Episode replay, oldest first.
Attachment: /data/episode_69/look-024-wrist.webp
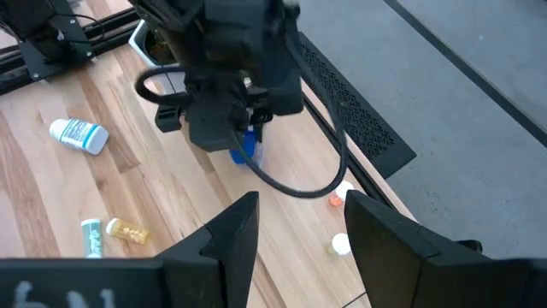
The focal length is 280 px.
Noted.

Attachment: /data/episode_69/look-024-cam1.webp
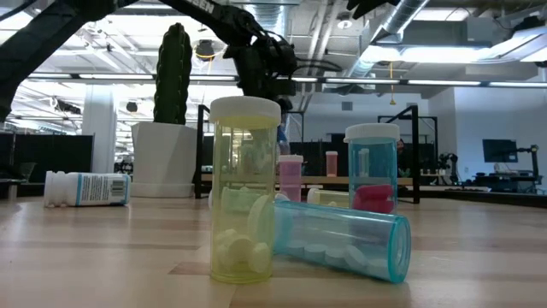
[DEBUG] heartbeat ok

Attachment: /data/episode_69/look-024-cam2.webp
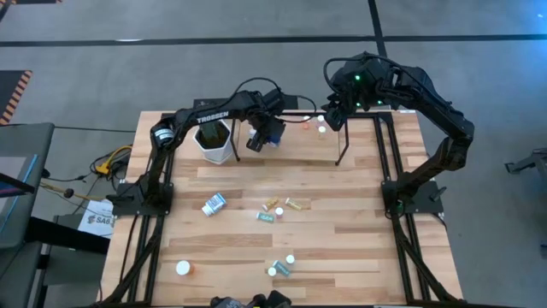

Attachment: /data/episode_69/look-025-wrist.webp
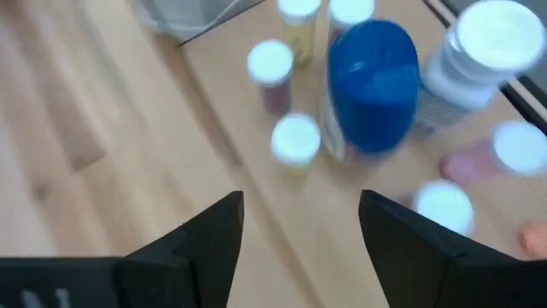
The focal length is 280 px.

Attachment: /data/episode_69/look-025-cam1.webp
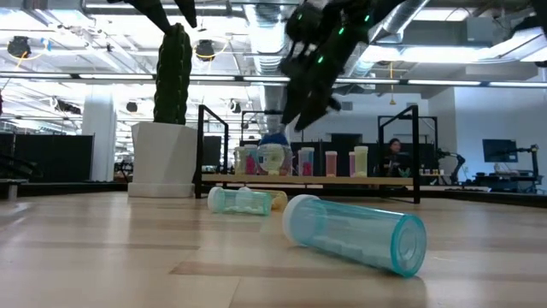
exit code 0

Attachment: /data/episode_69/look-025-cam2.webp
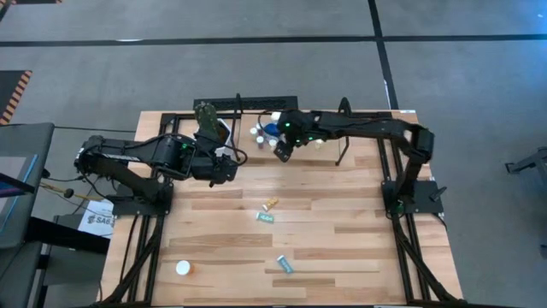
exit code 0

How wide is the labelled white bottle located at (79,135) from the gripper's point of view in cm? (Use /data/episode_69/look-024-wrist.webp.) Looks like 5.1 centimetres.
